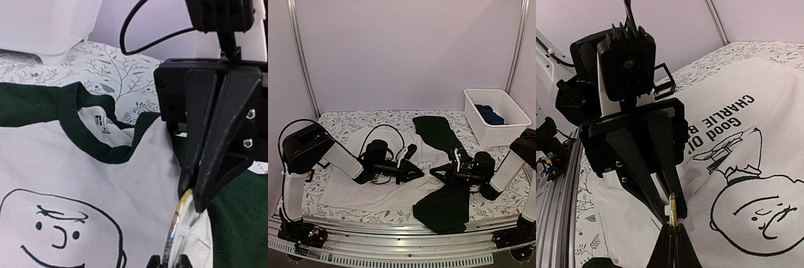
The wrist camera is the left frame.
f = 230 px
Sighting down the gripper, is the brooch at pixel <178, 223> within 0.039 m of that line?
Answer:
yes
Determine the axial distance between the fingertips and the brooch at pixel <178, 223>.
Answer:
I'd say 0.006 m.
